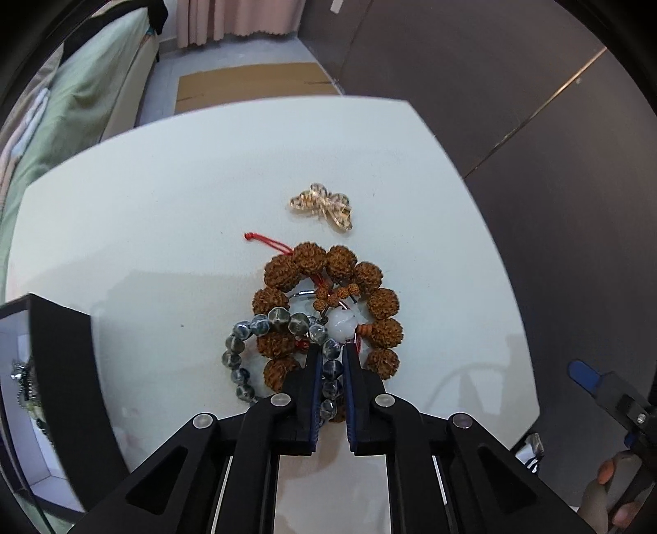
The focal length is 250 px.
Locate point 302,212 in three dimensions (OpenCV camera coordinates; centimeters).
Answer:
(-1.8, -4.6, 15.4)

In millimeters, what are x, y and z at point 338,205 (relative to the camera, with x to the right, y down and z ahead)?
(5, -52, 158)

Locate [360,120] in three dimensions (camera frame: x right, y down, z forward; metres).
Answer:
(0.027, -0.150, 0.193)

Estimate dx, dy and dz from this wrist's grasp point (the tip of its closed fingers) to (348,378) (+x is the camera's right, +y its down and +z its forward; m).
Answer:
(0.007, 0.001, -0.038)

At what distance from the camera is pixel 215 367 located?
119 mm

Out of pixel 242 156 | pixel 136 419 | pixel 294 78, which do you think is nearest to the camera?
pixel 136 419

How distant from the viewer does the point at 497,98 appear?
1.139 ft

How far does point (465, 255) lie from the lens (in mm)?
178

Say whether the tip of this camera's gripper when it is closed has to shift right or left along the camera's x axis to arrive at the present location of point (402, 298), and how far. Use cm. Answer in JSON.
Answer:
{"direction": "right", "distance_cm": 4.6}

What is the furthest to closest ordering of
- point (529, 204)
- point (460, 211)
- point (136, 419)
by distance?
point (529, 204) → point (460, 211) → point (136, 419)

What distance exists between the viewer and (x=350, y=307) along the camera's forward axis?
0.477 ft

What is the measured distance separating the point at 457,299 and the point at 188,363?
177 millimetres

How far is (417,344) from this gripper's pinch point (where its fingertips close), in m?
0.058

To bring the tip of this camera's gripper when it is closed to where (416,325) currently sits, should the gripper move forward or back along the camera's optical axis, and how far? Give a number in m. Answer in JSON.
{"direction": "forward", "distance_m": 0.022}

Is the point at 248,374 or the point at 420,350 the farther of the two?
the point at 420,350

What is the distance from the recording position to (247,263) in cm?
13.8

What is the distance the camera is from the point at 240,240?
5.53 inches

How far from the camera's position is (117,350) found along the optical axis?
10.4cm

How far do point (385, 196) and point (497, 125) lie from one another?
48.4 cm

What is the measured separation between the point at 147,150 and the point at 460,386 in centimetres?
29.1

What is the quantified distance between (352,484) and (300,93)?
3.687ft

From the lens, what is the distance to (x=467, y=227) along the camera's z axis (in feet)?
0.612

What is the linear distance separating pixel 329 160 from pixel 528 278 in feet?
1.725

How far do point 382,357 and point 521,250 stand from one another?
51.6 centimetres

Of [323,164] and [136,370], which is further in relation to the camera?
[323,164]

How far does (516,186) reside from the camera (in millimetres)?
405
